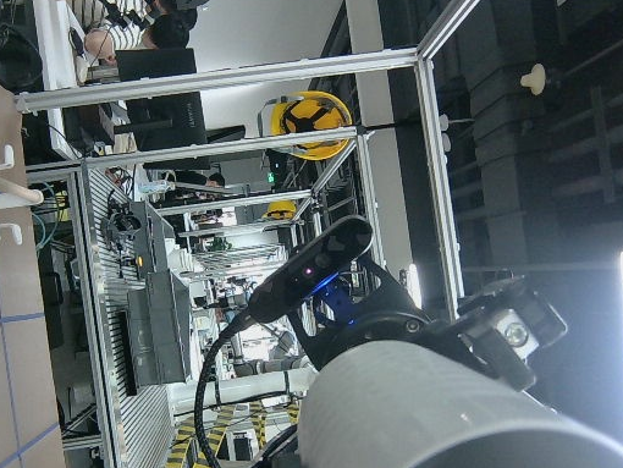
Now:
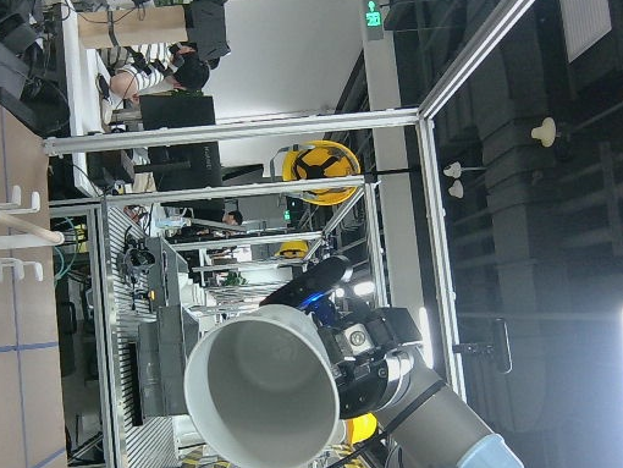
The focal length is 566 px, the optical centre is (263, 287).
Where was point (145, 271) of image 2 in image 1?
[131, 237]
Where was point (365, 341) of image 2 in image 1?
moved
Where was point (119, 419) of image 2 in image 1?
[112, 390]
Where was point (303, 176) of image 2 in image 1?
[292, 130]
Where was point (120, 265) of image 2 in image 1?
[105, 231]
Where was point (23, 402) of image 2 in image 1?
[11, 377]
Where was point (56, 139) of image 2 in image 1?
[29, 95]
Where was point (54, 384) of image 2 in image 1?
[43, 356]
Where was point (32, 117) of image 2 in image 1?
[1, 70]
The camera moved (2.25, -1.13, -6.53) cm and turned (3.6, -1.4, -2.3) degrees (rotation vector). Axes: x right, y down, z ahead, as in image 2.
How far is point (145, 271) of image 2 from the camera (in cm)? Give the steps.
Same point in image 1: (131, 237)
Lens distortion: small
With the camera's turn undone = (131, 237) rotated by (-3.6, 1.4, 2.3) degrees = (147, 268)
Shift in y = 268 - 271 = -3 px, too small to triangulate
Estimated depth ≈ 229.5 cm
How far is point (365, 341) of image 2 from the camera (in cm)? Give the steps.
Same point in image 1: it moved, so can't triangulate
Estimated depth ≈ 37.7 cm
